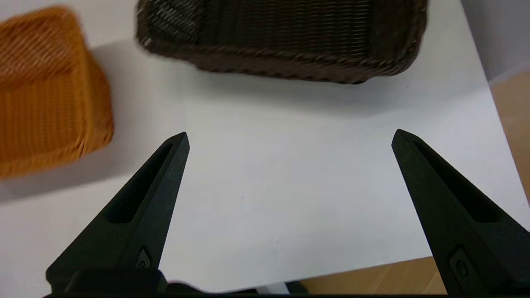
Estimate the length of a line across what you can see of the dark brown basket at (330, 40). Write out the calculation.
Physical size ≈ 30.1 cm
Opposite edges: (138, 41), (420, 41)
Apparent size = 420 - 138 = 282 px
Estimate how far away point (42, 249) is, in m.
0.398
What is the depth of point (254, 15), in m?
0.400
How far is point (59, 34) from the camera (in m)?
0.371
